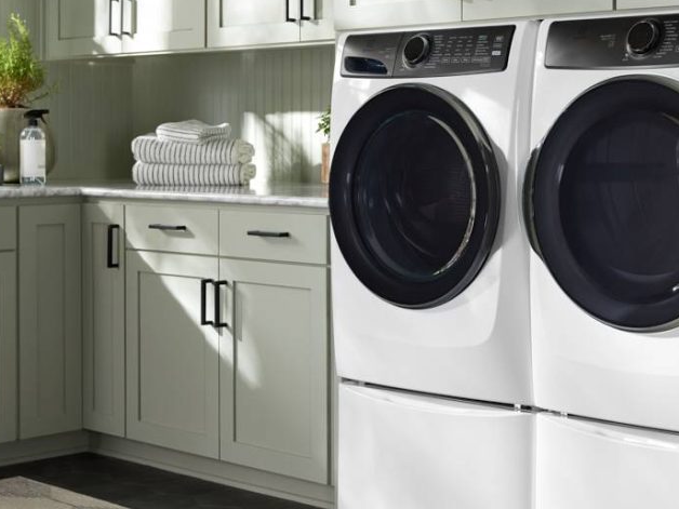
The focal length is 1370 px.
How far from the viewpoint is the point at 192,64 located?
510 cm

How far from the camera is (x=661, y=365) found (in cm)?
284

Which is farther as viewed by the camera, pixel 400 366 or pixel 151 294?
pixel 151 294

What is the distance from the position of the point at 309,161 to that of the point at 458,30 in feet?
4.57

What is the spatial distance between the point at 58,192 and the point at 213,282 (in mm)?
724

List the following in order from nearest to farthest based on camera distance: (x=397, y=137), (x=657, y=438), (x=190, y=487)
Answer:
(x=657, y=438) < (x=397, y=137) < (x=190, y=487)

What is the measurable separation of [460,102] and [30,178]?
1888 millimetres

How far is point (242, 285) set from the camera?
395 cm

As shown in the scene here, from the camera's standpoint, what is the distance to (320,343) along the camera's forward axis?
374 centimetres

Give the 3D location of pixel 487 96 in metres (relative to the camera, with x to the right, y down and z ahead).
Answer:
(0.35, -0.37, 3.20)

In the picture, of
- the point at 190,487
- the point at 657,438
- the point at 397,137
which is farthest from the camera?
the point at 190,487

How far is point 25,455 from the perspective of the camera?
448cm

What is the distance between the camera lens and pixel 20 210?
14.3 feet

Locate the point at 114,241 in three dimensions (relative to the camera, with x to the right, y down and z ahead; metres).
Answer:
(-0.72, -0.04, 4.40)

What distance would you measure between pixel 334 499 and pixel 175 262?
893 millimetres

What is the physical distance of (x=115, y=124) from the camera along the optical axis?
5292mm

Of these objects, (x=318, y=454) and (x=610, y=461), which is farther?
(x=318, y=454)

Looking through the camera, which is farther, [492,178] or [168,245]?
[168,245]

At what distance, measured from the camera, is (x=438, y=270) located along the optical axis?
3308 mm

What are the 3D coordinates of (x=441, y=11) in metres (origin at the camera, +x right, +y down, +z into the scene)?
(0.25, -0.60, 3.38)

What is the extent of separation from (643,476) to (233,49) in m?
2.05

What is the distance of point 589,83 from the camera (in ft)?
9.78

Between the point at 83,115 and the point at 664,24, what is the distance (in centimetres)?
285
